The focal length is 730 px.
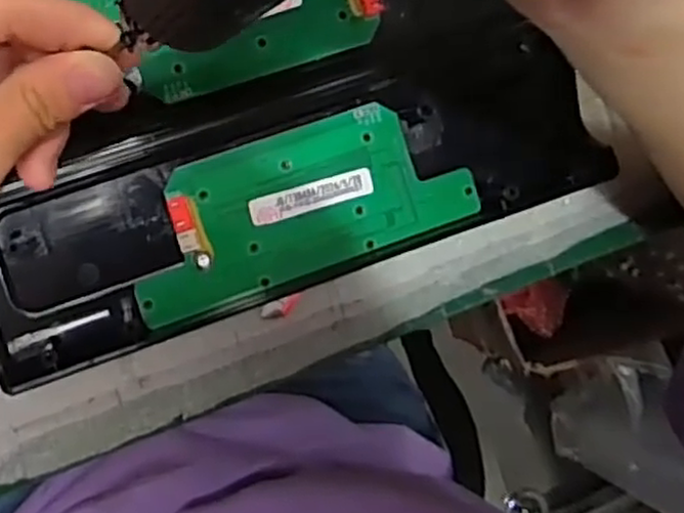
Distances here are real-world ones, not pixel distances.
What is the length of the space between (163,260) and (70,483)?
216mm

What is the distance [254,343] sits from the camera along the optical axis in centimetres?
29.7

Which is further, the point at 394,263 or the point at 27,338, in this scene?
the point at 394,263

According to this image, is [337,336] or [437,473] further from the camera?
[437,473]

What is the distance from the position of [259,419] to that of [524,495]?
2.995 feet

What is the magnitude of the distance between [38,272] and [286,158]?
0.340 feet

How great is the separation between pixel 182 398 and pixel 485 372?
958 mm

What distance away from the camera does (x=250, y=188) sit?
277 mm

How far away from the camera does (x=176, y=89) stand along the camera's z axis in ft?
0.87

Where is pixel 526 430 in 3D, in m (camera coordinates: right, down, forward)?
(0.268, 0.256, 1.228)

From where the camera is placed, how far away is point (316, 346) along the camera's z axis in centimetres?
30.9

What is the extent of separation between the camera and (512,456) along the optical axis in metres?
1.24

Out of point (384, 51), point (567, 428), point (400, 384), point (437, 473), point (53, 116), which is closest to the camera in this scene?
point (53, 116)

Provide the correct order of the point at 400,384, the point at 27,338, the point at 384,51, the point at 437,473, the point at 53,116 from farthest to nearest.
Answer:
the point at 400,384, the point at 437,473, the point at 384,51, the point at 27,338, the point at 53,116

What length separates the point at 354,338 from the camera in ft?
1.02

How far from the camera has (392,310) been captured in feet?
1.03

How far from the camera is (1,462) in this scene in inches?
10.71

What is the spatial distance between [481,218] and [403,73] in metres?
0.07

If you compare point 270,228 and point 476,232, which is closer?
point 270,228

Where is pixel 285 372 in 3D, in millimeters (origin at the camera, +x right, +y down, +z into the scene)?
(-24, 46, 306)

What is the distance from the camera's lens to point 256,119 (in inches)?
11.26

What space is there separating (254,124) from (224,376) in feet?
0.33

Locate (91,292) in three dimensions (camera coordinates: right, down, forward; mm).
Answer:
(-95, 14, 269)
